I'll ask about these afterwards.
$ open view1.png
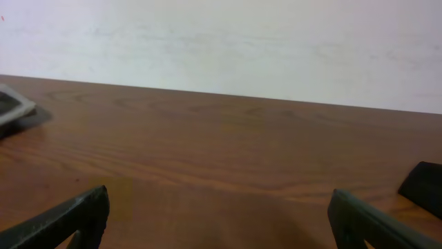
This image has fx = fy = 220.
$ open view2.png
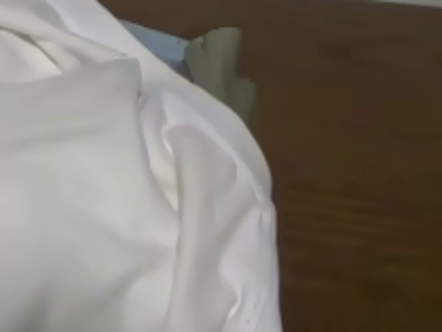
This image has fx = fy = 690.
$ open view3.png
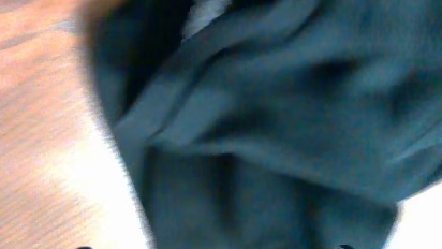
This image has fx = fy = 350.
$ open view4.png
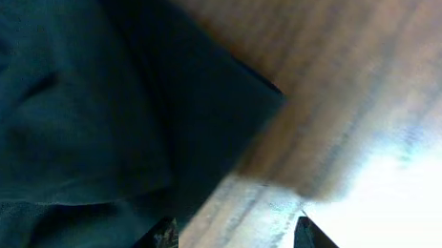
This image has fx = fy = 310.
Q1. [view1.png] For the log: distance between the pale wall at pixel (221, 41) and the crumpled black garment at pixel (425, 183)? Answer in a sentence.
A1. I get 46.9 cm.

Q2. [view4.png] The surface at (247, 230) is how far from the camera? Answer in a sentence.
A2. It's roughly 12.0 cm from the lens.

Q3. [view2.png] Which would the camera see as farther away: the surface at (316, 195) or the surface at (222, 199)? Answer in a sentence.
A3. The surface at (316, 195), it's more distant.

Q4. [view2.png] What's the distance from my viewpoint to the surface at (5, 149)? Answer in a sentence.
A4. It's about 21.7 cm away.

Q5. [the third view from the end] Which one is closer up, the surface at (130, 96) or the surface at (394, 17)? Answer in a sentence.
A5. The surface at (130, 96) sits closer.

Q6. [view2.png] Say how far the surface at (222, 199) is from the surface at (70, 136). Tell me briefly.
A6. 5.6 cm or so.

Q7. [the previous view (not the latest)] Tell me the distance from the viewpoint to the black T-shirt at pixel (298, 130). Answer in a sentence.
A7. It's 22.0 cm away.

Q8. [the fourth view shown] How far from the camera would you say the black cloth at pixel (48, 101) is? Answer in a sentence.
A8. It's roughly 11.4 cm from the lens.

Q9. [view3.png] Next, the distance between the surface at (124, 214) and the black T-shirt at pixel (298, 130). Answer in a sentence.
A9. That's roughly 12.1 cm.

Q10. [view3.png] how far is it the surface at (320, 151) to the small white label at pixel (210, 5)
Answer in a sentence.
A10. It's about 11.3 cm.

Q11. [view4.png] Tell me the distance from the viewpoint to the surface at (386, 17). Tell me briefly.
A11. Roughly 9.2 cm from the viewpoint.

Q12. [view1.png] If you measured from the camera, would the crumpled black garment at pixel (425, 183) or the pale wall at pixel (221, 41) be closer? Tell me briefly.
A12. the crumpled black garment

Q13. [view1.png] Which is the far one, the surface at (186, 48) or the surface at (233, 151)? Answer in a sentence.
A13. The surface at (186, 48) is deeper.

